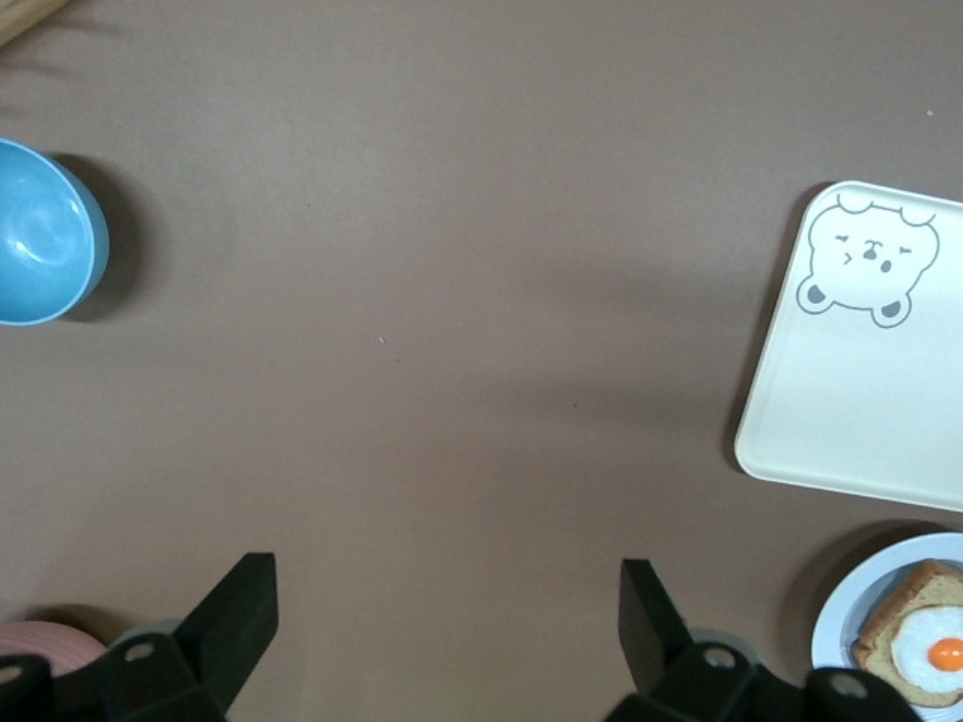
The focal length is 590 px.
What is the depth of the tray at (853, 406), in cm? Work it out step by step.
Actual size: about 27.2 cm
Edges: (846, 493), (894, 190)
Size in the image = sqrt((894 - 846)^2 + (493 - 190)^2) = 307 px
Depth = focal length * actual size / size in the image = 590 * 27.2 / 307 = 52.3 cm
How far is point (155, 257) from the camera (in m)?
0.482
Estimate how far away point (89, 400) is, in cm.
51.0
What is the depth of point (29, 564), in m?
0.546
